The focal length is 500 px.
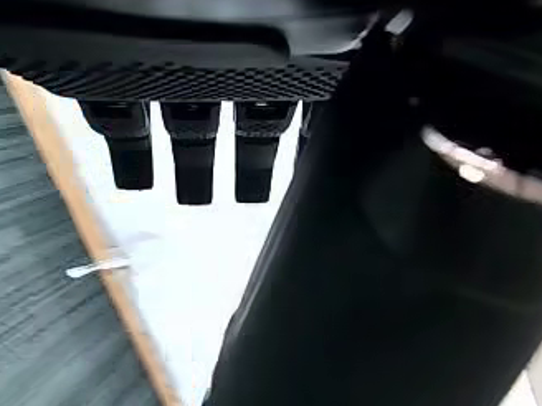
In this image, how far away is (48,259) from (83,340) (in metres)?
0.155

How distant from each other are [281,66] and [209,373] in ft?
1.744

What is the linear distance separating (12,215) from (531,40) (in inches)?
33.84

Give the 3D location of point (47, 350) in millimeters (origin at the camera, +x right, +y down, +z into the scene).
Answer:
(-360, 238, 775)

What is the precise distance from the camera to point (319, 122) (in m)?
0.063

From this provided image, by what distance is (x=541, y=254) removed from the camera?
0.058m

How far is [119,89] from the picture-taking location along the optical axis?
3.37 inches

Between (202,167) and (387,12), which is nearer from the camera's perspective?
(387,12)

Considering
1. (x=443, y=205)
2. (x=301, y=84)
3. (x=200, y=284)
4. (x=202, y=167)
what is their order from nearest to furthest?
(x=443, y=205)
(x=301, y=84)
(x=202, y=167)
(x=200, y=284)

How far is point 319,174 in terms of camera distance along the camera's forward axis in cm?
6.2

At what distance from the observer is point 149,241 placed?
539mm

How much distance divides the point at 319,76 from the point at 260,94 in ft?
0.047

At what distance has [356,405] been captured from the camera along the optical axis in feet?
0.210

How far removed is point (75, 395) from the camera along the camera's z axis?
31.56 inches

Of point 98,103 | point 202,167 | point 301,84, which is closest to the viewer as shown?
point 301,84

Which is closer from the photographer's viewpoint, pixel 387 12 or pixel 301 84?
pixel 387 12

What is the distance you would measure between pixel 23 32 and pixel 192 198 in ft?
0.418

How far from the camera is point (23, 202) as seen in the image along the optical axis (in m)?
0.817

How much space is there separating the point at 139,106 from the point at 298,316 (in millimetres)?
96

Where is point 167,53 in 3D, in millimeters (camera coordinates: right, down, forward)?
(-14, -21, 68)

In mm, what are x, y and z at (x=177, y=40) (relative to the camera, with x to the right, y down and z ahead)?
(-12, -21, 63)

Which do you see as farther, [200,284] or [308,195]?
[200,284]

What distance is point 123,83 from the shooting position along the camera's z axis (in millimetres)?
81
